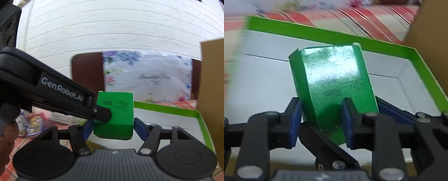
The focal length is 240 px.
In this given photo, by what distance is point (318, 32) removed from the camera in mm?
325

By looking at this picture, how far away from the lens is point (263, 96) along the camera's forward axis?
0.892ft

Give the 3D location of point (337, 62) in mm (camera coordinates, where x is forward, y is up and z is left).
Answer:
(153, 18, -1)

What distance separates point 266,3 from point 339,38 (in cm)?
19.8

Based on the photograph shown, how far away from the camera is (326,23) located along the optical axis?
484 millimetres

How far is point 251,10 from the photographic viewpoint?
428 mm

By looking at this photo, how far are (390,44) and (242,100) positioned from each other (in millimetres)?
235

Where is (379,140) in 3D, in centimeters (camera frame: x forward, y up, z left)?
(8.4, -1.8, -1.6)

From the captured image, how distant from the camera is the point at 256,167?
67mm

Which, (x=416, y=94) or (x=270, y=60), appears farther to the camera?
(x=416, y=94)

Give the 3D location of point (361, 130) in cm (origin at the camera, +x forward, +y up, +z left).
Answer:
(10.2, -1.8, -1.1)

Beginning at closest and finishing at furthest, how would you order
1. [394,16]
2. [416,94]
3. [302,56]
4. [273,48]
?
[302,56] < [273,48] < [416,94] < [394,16]

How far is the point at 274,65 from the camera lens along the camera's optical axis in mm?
328

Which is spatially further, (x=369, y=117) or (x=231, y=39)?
(x=231, y=39)

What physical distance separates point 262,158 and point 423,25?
368 mm

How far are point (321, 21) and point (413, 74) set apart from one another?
0.740 feet

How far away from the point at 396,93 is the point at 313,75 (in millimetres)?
260

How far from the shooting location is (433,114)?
1.050ft

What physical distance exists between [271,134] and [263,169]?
0.031 m

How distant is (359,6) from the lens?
617mm

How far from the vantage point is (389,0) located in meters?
0.694

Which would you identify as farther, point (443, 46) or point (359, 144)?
point (443, 46)

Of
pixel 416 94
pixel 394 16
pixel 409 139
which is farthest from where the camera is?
pixel 394 16
